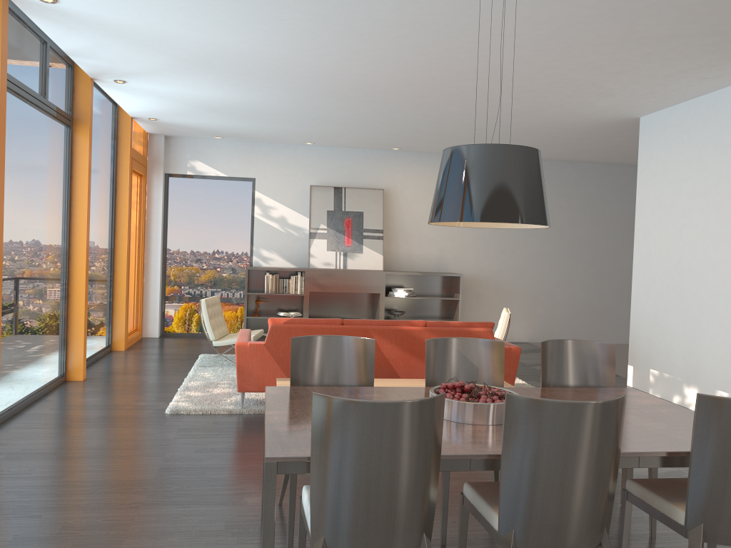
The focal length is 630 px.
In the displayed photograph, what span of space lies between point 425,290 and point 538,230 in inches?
89.6

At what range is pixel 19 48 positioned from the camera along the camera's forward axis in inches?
203

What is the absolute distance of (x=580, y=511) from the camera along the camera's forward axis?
2277 millimetres

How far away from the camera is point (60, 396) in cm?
592

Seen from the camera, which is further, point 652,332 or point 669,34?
point 652,332

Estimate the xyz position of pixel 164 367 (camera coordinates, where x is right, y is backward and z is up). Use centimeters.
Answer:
(-237, -747, -117)

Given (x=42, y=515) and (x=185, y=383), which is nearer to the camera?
(x=42, y=515)

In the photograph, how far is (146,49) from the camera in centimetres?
551

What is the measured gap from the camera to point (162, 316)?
10039 mm

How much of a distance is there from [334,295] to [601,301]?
4.84 m

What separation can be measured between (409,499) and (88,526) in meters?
1.96

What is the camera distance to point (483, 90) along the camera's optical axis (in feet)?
21.2

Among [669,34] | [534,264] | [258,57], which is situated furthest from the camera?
[534,264]

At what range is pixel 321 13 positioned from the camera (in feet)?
14.9

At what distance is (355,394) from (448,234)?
763 centimetres

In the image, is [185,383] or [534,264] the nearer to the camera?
[185,383]

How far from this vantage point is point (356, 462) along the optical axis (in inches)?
83.4

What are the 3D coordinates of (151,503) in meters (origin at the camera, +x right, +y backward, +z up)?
(-1.20, -3.55, -1.32)

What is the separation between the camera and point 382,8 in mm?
4393

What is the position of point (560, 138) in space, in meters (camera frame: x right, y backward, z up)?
(2.72, -8.83, 1.82)

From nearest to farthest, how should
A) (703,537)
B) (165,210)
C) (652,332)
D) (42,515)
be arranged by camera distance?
1. (703,537)
2. (42,515)
3. (652,332)
4. (165,210)

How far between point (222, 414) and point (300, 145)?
18.9 feet

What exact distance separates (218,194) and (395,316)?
11.3ft
